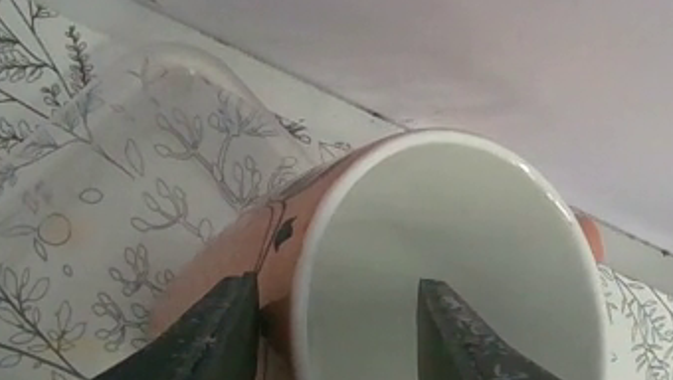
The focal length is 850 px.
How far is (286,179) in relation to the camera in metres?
0.270

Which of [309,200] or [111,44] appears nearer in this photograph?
[309,200]

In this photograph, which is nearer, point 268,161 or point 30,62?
point 30,62

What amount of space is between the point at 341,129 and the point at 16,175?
104 mm

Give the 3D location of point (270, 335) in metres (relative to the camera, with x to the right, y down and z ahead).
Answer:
(-0.011, 0.024, 0.142)

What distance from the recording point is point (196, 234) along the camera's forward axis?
0.827 feet

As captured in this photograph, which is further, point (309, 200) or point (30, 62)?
point (30, 62)

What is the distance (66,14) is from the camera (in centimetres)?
24.6

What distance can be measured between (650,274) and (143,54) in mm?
225

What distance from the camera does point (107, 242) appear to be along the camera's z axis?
0.785 ft

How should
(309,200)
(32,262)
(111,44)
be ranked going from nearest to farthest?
(309,200) < (32,262) < (111,44)

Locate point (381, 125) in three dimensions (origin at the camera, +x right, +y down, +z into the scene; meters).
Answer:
(0.015, -0.022, 0.295)

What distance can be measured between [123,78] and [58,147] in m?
0.029

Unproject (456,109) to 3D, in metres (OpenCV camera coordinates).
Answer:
(0.040, -0.026, 0.282)

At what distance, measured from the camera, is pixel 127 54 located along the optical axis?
0.252m

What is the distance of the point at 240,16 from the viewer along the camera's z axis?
10.17 inches

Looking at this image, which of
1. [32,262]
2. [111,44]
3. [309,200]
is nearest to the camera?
[309,200]

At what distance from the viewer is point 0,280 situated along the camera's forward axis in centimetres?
22.4

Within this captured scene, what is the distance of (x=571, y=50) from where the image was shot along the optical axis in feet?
0.745

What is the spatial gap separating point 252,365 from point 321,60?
0.513 feet

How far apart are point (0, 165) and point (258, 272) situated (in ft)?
0.345

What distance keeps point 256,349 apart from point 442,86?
0.494ft

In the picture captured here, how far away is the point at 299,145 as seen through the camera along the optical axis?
274 mm
